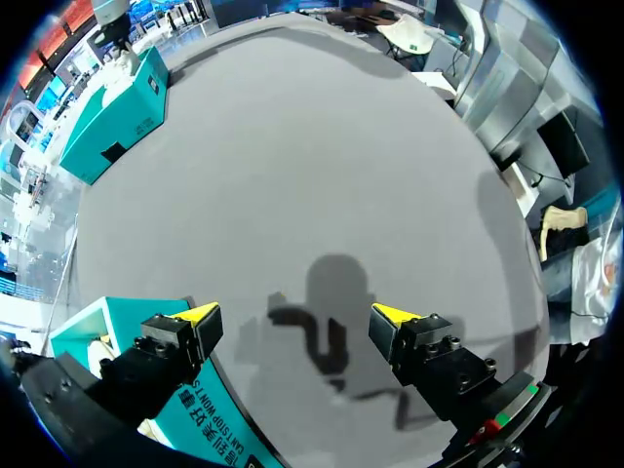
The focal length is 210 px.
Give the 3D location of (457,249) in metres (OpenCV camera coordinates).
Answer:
(0.222, 0.023, 0.242)

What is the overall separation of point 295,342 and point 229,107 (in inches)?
16.52

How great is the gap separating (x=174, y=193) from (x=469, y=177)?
50.9 cm

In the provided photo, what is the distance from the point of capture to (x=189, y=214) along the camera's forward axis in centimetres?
27.5

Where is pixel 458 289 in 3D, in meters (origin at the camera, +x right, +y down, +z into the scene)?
(0.218, 0.079, 0.227)

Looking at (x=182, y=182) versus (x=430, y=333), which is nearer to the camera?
(x=430, y=333)

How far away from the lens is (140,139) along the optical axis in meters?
0.336

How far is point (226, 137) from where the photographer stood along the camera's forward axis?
31.0 cm

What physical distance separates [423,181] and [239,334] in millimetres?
337

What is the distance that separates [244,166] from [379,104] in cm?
27.4

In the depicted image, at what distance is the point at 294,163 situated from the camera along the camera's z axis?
0.288m

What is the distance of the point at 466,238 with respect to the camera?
24.5cm

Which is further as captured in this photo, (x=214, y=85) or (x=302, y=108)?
(x=214, y=85)

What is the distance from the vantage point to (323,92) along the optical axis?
0.332 metres

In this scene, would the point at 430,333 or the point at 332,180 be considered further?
the point at 332,180

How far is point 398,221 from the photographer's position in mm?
258

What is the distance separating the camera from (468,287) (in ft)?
0.741

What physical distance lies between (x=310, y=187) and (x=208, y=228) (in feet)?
0.504

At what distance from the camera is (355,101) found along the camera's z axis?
0.321 m

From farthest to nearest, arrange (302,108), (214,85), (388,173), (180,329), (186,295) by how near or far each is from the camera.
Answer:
(214,85)
(302,108)
(388,173)
(186,295)
(180,329)

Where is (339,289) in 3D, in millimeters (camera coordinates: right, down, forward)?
(41, 66, 239)

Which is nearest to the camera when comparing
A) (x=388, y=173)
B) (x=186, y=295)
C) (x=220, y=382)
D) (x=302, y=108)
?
(x=220, y=382)

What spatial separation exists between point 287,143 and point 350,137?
0.100 meters
